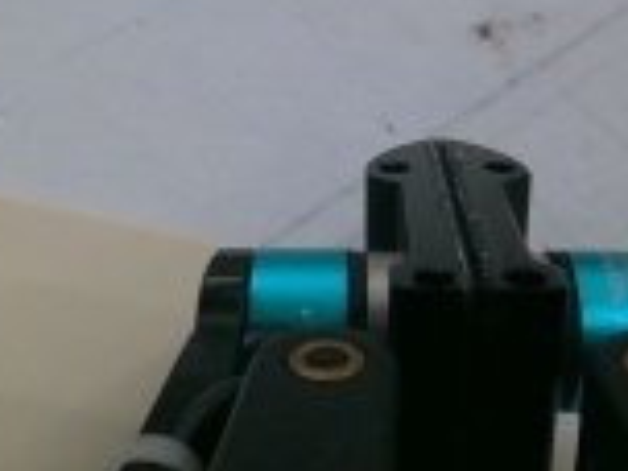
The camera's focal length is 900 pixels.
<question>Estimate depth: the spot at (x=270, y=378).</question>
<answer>Approx. 6.9 centimetres</answer>
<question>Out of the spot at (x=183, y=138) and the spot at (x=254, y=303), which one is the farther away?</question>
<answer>The spot at (x=183, y=138)</answer>
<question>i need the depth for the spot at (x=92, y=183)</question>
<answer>Approx. 13.6 centimetres</answer>
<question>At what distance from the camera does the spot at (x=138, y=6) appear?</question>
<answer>Approx. 15.6 centimetres</answer>
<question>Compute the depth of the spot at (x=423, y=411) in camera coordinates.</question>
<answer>Approx. 7.8 centimetres</answer>
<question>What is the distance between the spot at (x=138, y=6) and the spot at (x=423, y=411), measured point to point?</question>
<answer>Approx. 10.3 centimetres</answer>
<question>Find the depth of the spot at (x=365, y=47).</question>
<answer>Approx. 15.0 centimetres</answer>
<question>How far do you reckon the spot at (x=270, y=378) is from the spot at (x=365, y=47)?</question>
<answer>Approx. 9.2 centimetres</answer>
